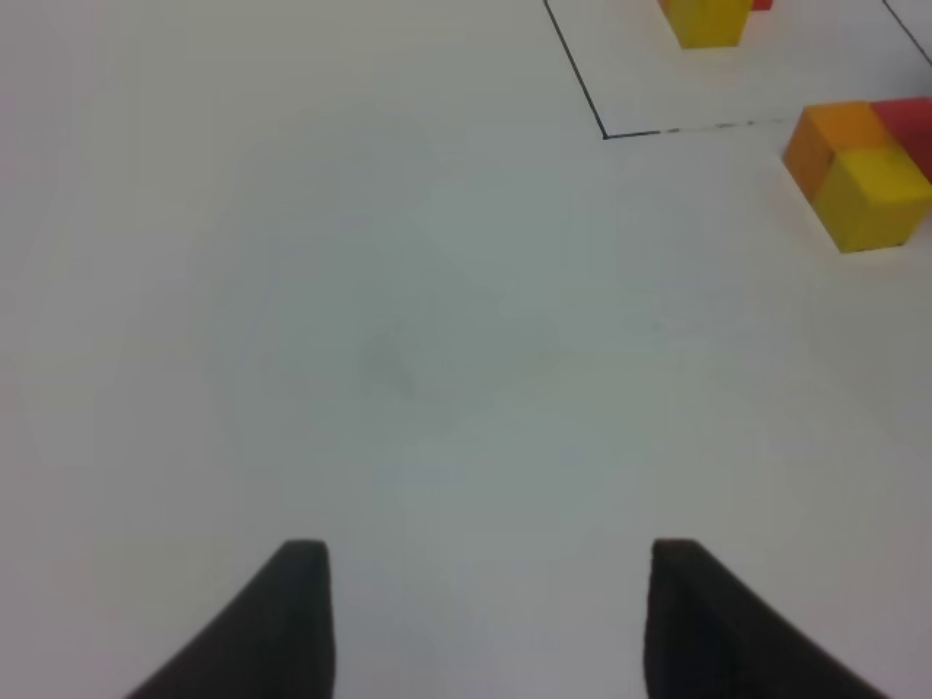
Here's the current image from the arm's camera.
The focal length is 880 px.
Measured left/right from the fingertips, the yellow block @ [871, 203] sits 209 millimetres right.
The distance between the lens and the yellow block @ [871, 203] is 472 millimetres.
